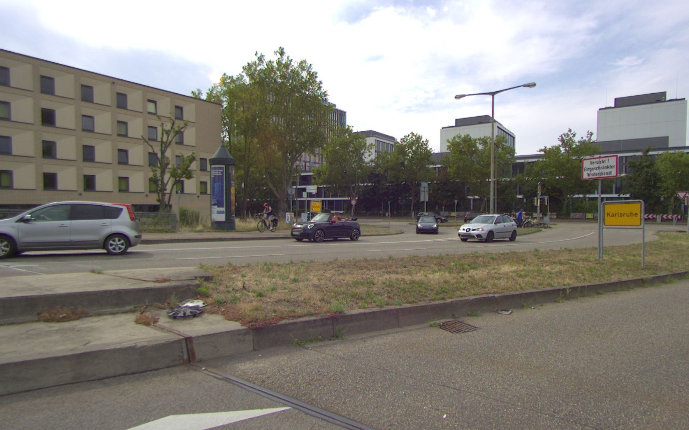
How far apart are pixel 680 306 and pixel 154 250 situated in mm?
12350

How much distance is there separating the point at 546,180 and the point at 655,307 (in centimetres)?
5560

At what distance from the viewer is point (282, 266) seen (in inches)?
273

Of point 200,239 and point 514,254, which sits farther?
point 200,239

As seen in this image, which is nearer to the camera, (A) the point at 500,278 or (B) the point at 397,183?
(A) the point at 500,278

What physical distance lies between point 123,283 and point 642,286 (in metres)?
9.65

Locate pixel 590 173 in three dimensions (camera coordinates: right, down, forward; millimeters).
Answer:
(7137, -1150, 11076)

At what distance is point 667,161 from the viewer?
48645 millimetres

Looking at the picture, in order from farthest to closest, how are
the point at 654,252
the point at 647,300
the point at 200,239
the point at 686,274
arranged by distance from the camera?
the point at 200,239, the point at 654,252, the point at 686,274, the point at 647,300

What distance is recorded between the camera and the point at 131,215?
11427 millimetres

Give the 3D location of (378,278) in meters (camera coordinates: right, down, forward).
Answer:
(0.59, 1.04, 6.48)

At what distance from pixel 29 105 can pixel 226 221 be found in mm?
23834

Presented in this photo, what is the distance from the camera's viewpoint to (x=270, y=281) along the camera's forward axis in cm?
597

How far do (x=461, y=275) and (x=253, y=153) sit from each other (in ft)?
163

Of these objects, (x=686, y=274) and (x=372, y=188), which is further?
(x=372, y=188)

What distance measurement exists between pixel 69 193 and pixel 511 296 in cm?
4124

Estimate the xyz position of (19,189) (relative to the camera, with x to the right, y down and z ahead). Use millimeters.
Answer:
(-27881, -2146, 33079)

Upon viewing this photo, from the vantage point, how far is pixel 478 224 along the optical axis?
19.8m

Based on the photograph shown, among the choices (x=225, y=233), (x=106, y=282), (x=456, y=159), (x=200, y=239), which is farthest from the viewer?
(x=456, y=159)

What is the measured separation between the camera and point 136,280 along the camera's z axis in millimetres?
5219

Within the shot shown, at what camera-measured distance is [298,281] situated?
19.6 ft

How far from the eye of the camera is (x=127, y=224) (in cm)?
1132

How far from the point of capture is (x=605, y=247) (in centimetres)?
1284
